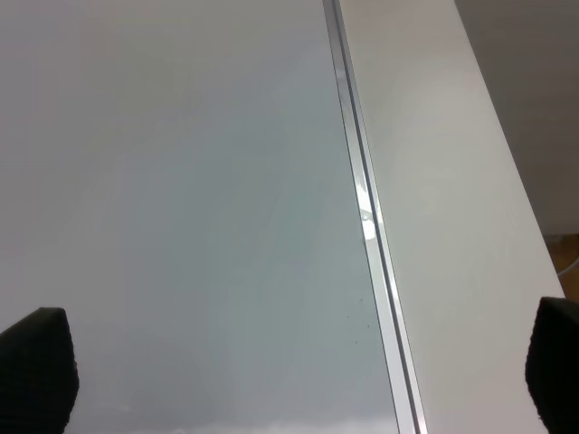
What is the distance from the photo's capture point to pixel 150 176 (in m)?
0.477

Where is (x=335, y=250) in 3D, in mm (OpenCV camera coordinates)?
(36, 27, 450)

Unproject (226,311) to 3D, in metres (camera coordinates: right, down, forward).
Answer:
(-0.048, 0.070, 0.410)

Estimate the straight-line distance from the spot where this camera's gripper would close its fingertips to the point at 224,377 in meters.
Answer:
0.276

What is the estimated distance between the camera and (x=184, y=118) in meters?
0.520

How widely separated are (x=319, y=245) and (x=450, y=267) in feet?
0.353

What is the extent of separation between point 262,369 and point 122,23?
41.1 centimetres

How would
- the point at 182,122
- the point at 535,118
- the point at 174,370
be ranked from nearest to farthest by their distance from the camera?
the point at 174,370 < the point at 182,122 < the point at 535,118

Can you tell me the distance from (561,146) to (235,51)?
0.744m

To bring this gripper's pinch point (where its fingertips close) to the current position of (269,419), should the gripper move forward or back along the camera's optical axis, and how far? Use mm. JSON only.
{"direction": "forward", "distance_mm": 245}

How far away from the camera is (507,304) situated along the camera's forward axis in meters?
0.437

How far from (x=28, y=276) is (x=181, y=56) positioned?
277mm

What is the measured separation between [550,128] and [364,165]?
66.9 cm

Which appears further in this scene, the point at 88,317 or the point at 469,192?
the point at 469,192

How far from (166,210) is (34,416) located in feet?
1.198

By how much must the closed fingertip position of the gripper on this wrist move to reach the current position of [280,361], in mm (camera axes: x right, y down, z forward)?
(-11, 72, 270)

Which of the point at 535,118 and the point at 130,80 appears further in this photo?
the point at 535,118

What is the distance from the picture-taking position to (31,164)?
0.472 meters

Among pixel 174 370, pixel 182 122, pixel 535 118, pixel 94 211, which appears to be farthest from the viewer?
pixel 535 118

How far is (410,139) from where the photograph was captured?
0.532 meters

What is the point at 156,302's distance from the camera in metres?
0.408

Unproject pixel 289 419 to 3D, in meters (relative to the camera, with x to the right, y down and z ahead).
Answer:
(-0.001, 0.134, 0.367)

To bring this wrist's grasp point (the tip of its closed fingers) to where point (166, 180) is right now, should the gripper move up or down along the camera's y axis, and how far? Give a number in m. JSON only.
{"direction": "up", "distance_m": 0.062}

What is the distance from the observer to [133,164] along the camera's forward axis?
1.586 feet

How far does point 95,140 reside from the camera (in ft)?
1.622

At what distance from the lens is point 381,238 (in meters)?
0.461

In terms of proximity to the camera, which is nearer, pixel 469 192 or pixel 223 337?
pixel 223 337
